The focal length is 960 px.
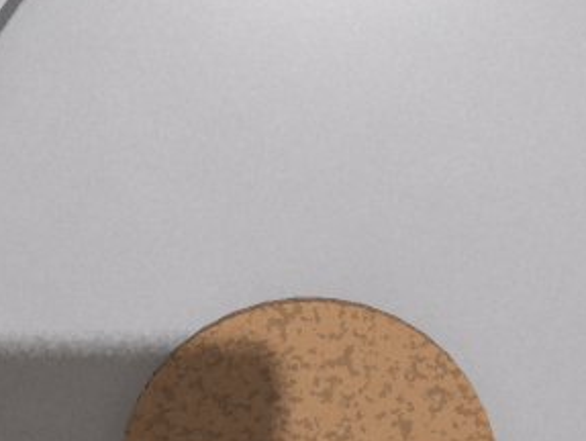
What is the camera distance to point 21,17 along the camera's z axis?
7.78 inches

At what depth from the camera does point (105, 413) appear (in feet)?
0.708

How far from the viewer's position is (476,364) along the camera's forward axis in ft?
0.712

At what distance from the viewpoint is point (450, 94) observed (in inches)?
8.06

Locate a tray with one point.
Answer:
[354, 133]

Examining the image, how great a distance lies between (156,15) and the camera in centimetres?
19.9
